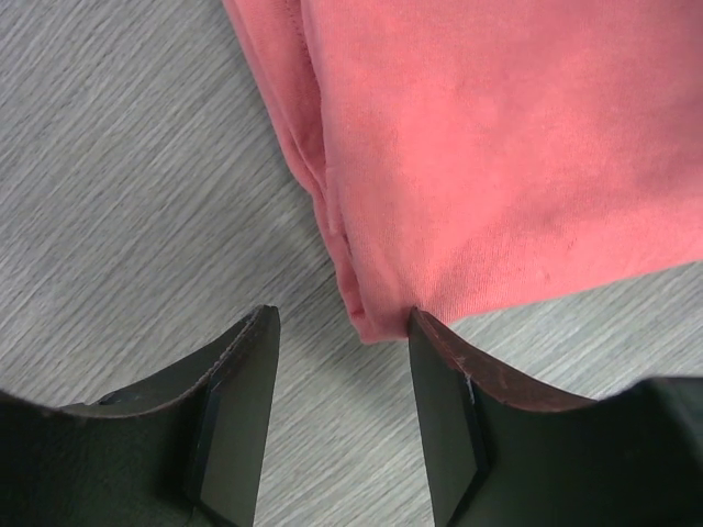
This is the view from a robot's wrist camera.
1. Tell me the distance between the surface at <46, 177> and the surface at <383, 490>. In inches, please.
about 7.1 in
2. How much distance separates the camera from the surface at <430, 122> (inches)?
about 6.0 in
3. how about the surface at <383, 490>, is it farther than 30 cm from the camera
no
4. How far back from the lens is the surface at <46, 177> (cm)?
about 15.9 cm
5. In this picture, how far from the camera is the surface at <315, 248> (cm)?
about 16.2 cm
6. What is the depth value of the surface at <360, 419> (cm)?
about 17.4 cm
